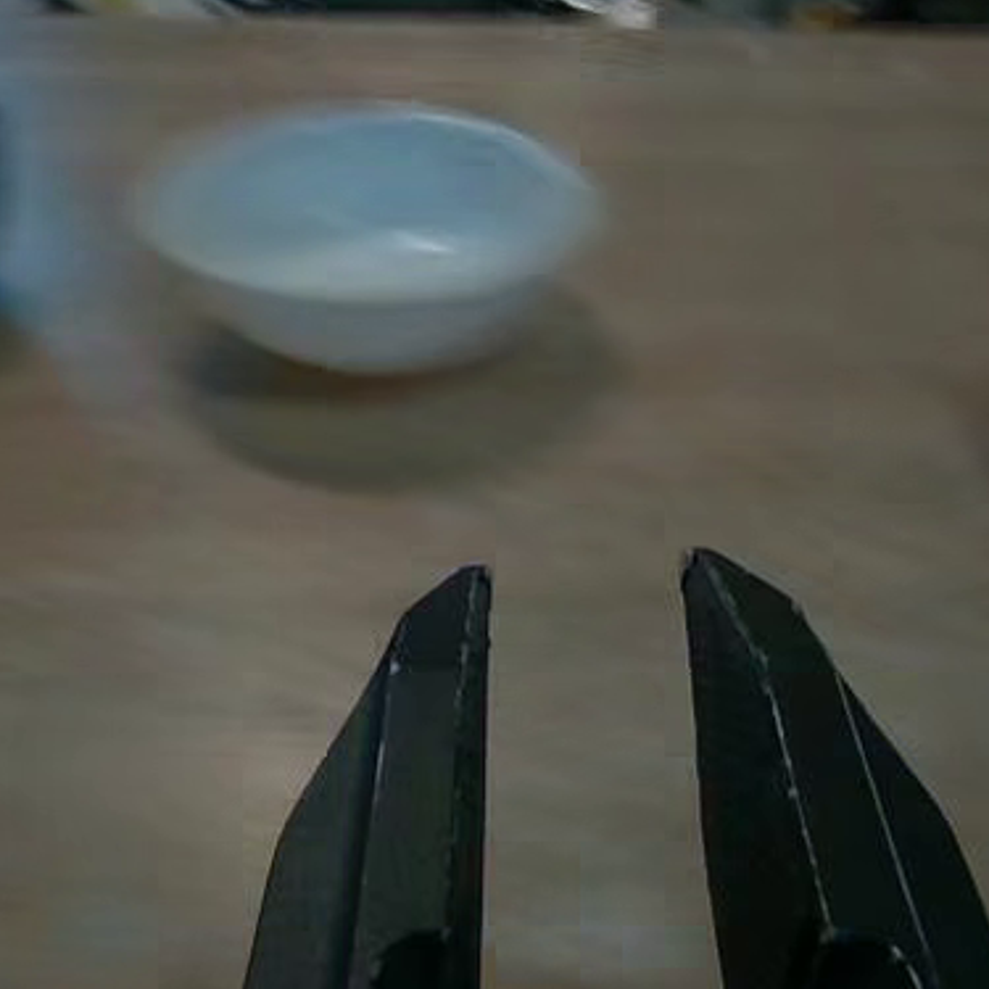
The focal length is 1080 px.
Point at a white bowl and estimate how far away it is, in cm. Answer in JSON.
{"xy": [370, 238], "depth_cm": 40.2}
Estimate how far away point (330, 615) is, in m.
0.263
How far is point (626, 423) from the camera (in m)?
0.326
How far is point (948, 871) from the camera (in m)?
0.070
